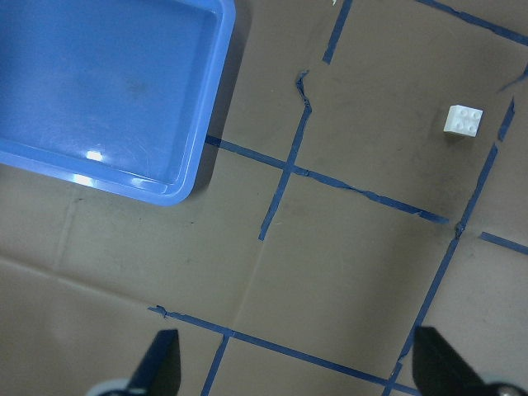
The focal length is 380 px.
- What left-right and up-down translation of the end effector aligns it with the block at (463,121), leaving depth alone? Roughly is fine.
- Right: 221 mm / up: 115 mm
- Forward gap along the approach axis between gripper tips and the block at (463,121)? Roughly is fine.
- Approx. 309 mm
